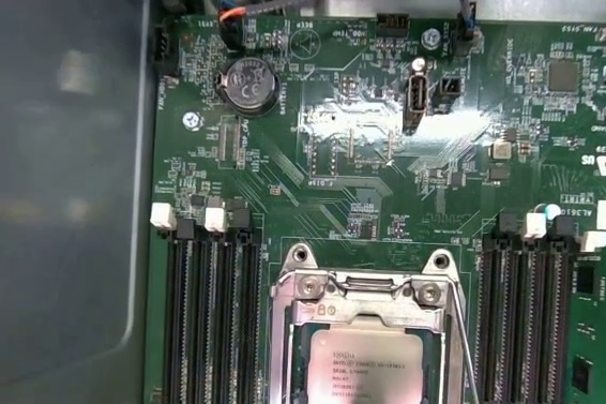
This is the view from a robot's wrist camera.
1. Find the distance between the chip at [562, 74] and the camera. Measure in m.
0.16 m
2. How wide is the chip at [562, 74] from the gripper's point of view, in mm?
11 mm
